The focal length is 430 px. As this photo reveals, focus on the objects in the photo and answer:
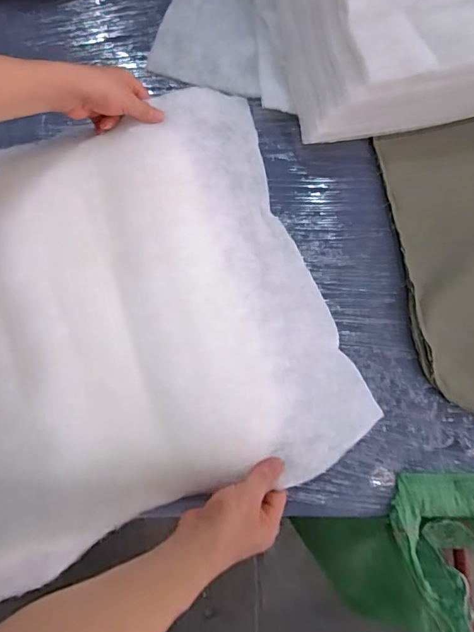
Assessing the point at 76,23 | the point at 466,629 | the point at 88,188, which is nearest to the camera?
the point at 88,188

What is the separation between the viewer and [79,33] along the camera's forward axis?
58.0cm

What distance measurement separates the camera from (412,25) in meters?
0.50

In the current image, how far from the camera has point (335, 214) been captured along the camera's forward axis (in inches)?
25.26

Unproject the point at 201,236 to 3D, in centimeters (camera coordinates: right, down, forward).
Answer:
(-4.8, -10.9, 54.4)

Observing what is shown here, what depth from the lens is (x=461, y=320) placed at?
2.177 ft

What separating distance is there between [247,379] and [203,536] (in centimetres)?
15.7

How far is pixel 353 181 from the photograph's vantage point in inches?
25.32

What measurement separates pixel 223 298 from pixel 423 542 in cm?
44.3

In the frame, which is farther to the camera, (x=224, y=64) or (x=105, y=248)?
(x=224, y=64)

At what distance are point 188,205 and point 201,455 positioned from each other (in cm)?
29.6

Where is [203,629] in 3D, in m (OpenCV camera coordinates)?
(-0.095, 0.685, 1.233)

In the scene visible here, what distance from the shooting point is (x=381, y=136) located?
63.4 centimetres

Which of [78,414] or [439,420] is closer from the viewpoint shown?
[78,414]

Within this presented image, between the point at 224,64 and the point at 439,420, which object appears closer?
the point at 224,64

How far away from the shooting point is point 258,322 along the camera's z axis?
22.24 inches

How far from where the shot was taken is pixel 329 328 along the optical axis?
0.63 m

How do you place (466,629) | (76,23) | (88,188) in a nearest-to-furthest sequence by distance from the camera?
1. (88,188)
2. (76,23)
3. (466,629)

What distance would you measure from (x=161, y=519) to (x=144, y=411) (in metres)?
0.18

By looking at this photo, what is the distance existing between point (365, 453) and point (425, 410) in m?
0.10

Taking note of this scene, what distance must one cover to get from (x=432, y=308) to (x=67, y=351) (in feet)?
1.62

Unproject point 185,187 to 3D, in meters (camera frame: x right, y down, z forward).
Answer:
(-0.069, -0.174, 0.539)

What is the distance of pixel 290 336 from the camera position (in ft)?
1.93
